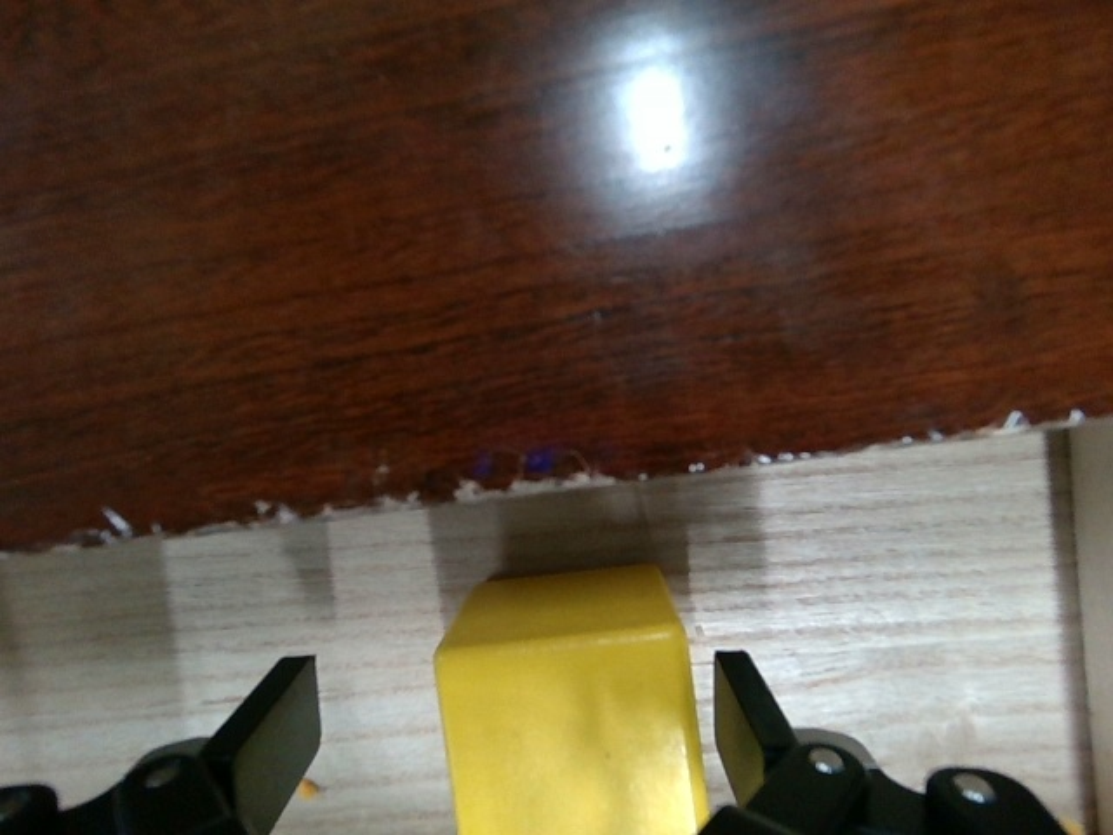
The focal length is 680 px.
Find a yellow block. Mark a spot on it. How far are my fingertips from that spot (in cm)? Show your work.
Where the fingertips would meet: at (516, 665), depth ~ 16.4 cm
Yellow block: at (562, 668), depth ~ 12.8 cm
Ahead = object depth - fingertip depth = 12.8 - 16.4 = -3.6 cm
Right of the fingertips ~ 1.1 cm
Down from the fingertips ~ -1.2 cm
Distance = sqrt(ahead**2 + right**2 + down**2) = sqrt((-3.6)**2 + 1.1**2 + (-1.2)**2) = 4.0 cm
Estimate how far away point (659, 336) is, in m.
0.09
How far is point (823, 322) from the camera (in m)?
0.09
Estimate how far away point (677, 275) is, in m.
0.09
